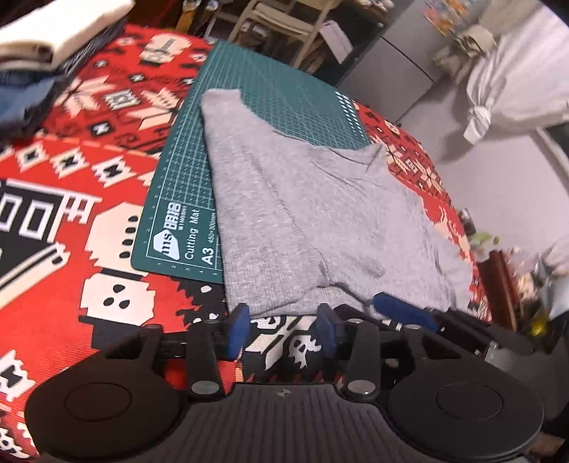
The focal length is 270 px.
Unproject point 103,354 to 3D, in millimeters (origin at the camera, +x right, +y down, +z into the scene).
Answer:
(-59, 34, 66)

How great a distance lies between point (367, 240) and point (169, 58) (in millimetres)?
359

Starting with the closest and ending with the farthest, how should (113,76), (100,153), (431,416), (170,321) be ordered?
(431,416) → (170,321) → (100,153) → (113,76)

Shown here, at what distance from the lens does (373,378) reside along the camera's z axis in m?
0.063

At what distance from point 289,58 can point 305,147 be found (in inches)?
53.98

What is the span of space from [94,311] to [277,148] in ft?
0.698

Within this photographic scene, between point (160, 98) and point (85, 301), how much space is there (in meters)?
0.226

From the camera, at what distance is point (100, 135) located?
7.10 inches

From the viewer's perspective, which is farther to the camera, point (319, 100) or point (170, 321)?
point (319, 100)

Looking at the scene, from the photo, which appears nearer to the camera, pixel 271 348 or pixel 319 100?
pixel 271 348

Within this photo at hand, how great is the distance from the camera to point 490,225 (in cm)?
99.3

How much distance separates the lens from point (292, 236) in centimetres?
21.0

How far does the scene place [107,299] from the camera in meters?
0.138

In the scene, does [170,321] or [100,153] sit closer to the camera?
[170,321]

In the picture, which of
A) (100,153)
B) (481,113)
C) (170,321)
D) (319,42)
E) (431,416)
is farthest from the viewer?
(319,42)

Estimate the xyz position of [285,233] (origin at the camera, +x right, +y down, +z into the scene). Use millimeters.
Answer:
(1, -12, 208)

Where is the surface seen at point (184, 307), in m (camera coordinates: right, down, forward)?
(-0.066, 0.039, 0.163)

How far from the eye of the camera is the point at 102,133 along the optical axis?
18.3 centimetres

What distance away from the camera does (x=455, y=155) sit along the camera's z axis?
1211 mm

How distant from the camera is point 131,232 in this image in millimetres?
166

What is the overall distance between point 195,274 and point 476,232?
1.296 meters

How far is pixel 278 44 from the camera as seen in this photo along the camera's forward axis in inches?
48.79

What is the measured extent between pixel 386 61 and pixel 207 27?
3.896ft
